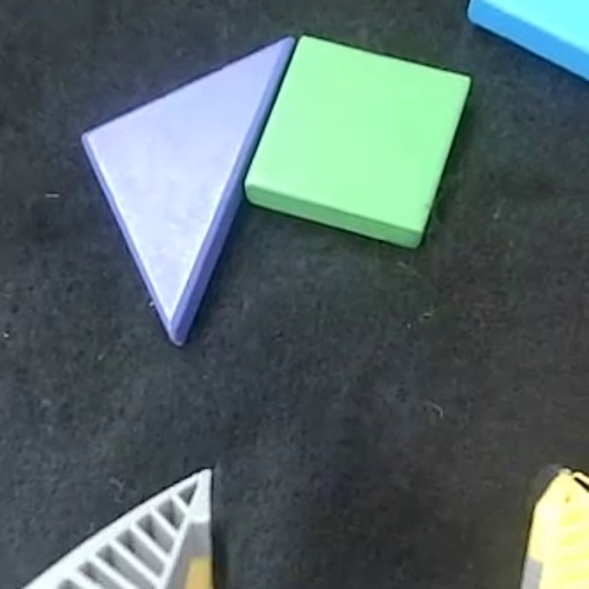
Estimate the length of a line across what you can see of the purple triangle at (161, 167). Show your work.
Physical span ~ 3.5 cm
Endpoints: (83, 141), (240, 193)
Span in pixels = sqrt((240 - 83)**2 + (193 - 141)**2) = 165 px
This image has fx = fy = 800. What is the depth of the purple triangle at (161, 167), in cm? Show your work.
Distance = focal length * physical span / span in pixels = 800 * 3.5 / 165 = 17.0 cm
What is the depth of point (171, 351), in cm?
16.5
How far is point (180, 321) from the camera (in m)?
0.161
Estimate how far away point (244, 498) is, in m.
0.159
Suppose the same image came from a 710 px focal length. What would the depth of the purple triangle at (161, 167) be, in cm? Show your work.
Distance = focal length * physical span / span in pixels = 710 * 3.5 / 165 = 15.1 cm
